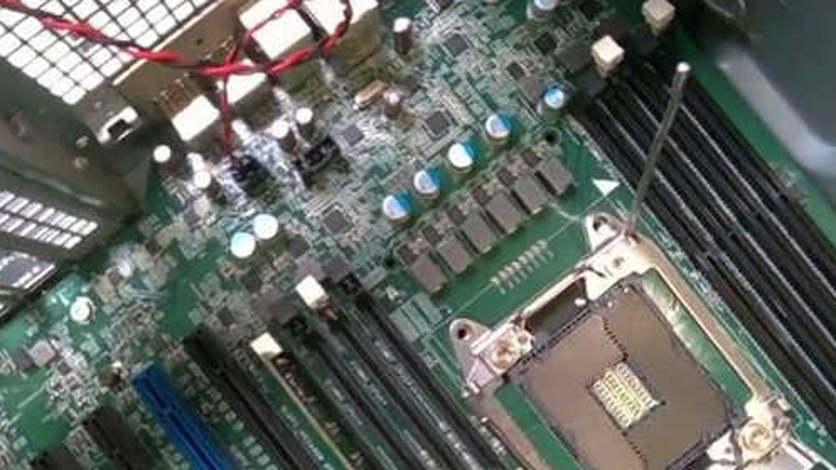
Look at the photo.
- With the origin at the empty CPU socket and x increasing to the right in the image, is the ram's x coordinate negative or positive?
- Negative
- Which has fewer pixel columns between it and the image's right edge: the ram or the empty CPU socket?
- The empty CPU socket
